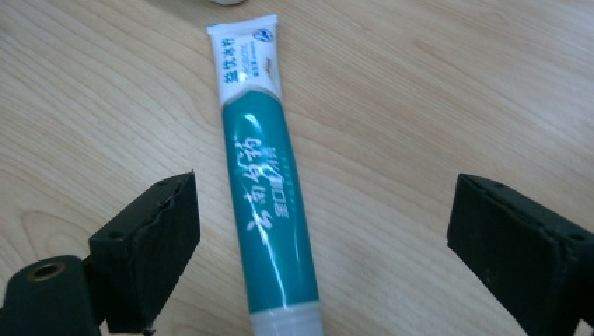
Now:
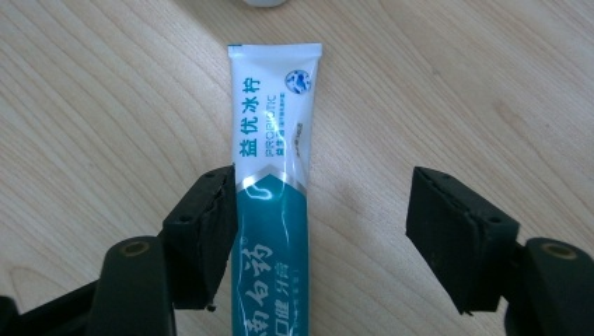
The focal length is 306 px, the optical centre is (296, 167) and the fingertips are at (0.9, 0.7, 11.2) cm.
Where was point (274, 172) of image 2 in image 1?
[253, 88]
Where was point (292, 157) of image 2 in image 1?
[266, 78]
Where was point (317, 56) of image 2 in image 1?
[274, 23]
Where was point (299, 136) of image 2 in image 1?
[269, 67]
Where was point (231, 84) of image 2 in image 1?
[212, 50]
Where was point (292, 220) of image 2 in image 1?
[272, 118]
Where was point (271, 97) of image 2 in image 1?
[243, 45]
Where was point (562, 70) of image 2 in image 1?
[456, 18]
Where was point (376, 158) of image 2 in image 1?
[334, 87]
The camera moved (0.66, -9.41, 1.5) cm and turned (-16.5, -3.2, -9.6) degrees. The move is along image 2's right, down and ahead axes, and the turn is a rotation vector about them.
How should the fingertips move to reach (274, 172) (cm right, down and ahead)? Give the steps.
In image 1: (253, 88)
Lens distortion: small
Without the rotation = (253, 88) rotated by (16.5, 3.2, 9.6) degrees = (289, -21)
Shift in y = -21 − 172 = -193 px
Pixels from centre = -21 − 167 = -188 px
Depth = (focal length × move down − pixels from centre × move ahead) ÷ shift = (306 × (-9.41) − (-188) × 1.5) ÷ (-193) = (-2879.46 − (-282)) ÷ (-193) = -2597.46 ÷ (-193) = 13.5 cm
Right of the camera = (x − centre x) × depth ÷ focal length = (274 − 296) × 13.5 ÷ 306 = -1.0 cm
Down from the camera = (y − centre y) × depth ÷ focal length = (172 − 167) × 13.5 ÷ 306 = 0.2 cm
Offset = (right, down, depth) − fingertips = (-1.0, 0.2, 13.5) − (0.9, 0.7, 11.2) = (-1.9, -0.5, 2.3) cm
Between the fingers? no
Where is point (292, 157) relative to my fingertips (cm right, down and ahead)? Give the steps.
In image 1: (266, 78)
Lens distortion: small
Without the rotation = (266, 78) rotated by (16.5, 3.2, 9.6) degrees = (306, -32)
Shift in y = -32 − 157 = -189 px
Pixels from centre = -32 − 167 = -199 px
Depth = (focal length × move down − pixels from centre × move ahead) ÷ shift = (306 × (-9.41) − (-199) × 1.5) ÷ (-189) = (-2879.46 − (-298.5)) ÷ (-189) = -2580.96 ÷ (-189) = 13.7 cm
Right of the camera = (x − centre x) × depth ÷ focal length = (292 − 296) × 13.7 ÷ 306 = -0.2 cm
Down from the camera = (y − centre y) × depth ÷ focal length = (157 − 167) × 13.7 ÷ 306 = -0.4 cm
Offset = (right, down, depth) − fingertips = (-0.2, -0.4, 13.7) − (0.9, 0.7, 11.2) = (-1.1, -1.1, 2.5) cm
Between the fingers? no
